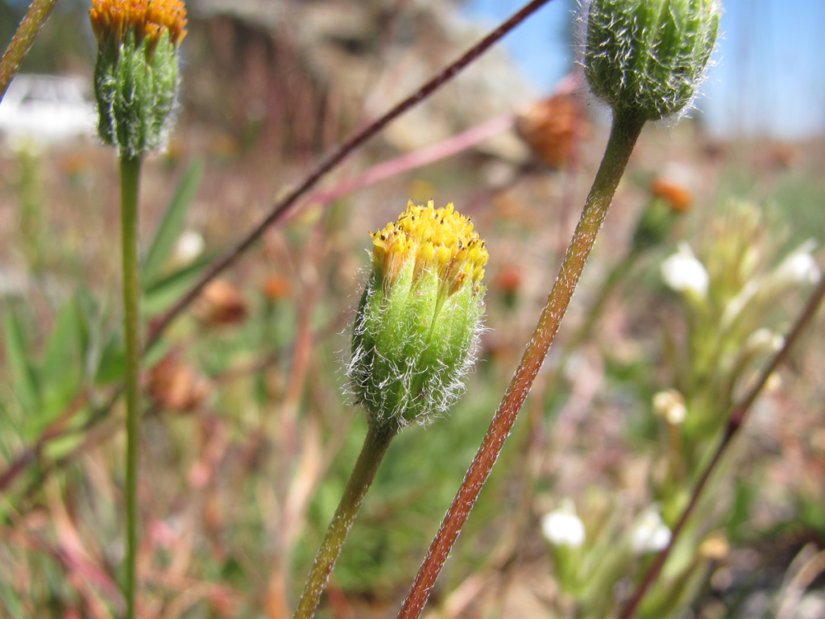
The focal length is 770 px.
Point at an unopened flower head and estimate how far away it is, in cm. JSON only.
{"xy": [418, 315], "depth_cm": 4.6}
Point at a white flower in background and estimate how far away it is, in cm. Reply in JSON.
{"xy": [686, 272], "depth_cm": 8.5}
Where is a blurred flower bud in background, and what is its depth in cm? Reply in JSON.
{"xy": [563, 525], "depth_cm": 8.3}
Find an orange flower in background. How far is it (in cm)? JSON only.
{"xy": [552, 128], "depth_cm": 11.2}
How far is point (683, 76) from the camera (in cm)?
4.5
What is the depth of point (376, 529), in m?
0.12
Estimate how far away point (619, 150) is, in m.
0.04
